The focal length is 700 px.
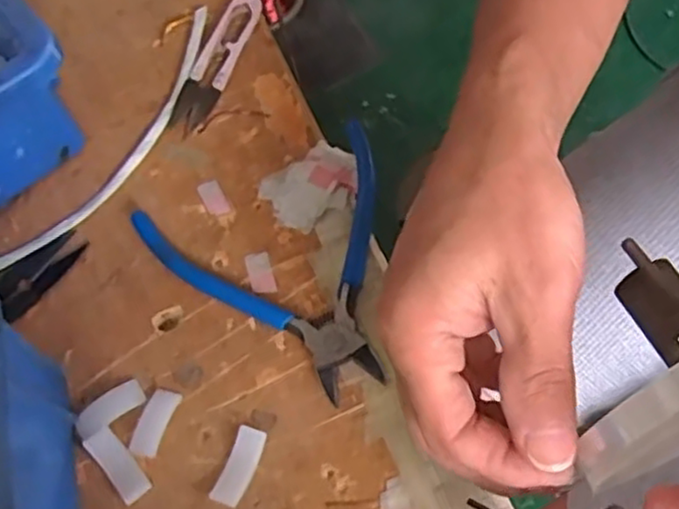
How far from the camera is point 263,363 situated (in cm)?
32.7

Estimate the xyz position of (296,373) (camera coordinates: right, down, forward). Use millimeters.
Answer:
(-20, 55, 323)

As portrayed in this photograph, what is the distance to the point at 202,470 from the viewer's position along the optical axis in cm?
30.7

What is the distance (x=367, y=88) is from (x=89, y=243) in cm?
101.1

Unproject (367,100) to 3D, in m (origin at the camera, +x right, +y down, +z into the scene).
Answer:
(0.052, -0.287, 1.295)

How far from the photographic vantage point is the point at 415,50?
1293 millimetres

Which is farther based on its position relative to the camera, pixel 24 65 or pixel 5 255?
pixel 5 255

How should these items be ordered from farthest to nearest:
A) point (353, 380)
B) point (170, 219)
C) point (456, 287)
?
1. point (170, 219)
2. point (353, 380)
3. point (456, 287)

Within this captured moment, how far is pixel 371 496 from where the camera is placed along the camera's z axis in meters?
0.293

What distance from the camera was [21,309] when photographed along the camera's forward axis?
355 mm

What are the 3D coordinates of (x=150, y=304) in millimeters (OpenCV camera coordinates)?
(-93, 25, 350)

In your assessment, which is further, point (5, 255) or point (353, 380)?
point (5, 255)

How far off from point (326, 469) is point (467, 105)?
16.3cm

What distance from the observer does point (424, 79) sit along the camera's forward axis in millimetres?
1295

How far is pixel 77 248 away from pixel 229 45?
0.485 feet

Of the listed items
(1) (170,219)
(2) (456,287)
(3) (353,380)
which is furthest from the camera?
(1) (170,219)

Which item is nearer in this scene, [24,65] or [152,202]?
[24,65]

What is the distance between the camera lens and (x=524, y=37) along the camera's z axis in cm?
24.8

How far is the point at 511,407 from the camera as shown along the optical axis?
221 mm

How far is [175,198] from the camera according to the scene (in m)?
0.378

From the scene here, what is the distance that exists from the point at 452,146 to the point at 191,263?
0.160m

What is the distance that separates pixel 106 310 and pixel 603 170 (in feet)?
0.910

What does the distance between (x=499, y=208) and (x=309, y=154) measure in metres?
0.171
